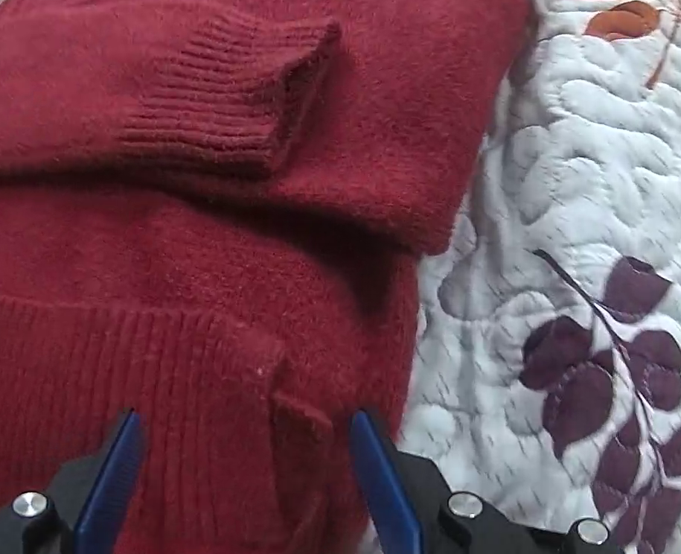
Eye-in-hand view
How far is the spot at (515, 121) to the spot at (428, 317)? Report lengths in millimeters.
82 mm
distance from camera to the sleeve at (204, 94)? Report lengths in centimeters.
15.9 cm
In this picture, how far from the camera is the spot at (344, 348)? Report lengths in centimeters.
12.7 cm
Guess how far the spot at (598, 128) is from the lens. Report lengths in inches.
5.2 in
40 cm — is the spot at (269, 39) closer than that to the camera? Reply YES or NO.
YES
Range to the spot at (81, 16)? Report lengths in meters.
0.207 m
